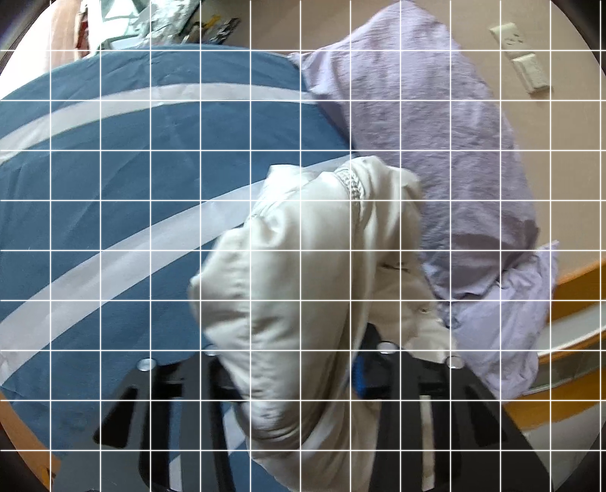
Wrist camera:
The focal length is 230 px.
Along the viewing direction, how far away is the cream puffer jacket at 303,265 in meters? roughly 0.069 m
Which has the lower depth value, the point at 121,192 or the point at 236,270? the point at 236,270
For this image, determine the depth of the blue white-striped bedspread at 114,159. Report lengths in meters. roughly 0.094 m
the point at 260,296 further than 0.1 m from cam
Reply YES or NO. NO
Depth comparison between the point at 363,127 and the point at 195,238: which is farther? the point at 363,127
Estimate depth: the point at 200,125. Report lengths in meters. roughly 0.141 m
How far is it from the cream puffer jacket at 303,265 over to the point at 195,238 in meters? roughly 0.083 m
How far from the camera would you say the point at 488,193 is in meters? roughly 0.283 m
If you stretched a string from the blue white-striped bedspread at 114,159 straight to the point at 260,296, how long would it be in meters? roughly 0.121 m
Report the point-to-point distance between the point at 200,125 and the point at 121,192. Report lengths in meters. roughly 0.077 m
